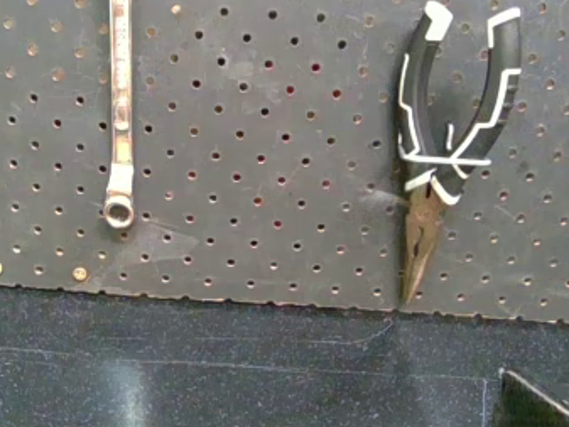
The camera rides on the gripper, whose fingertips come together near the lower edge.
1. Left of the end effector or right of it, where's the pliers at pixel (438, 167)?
right
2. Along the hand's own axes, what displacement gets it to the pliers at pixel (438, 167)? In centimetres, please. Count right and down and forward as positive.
10.1, 3.4, 19.8
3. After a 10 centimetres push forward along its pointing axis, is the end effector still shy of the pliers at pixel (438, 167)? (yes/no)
yes
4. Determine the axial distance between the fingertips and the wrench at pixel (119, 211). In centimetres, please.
21.4
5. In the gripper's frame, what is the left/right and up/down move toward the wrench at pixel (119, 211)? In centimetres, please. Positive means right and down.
-7.3, 7.4
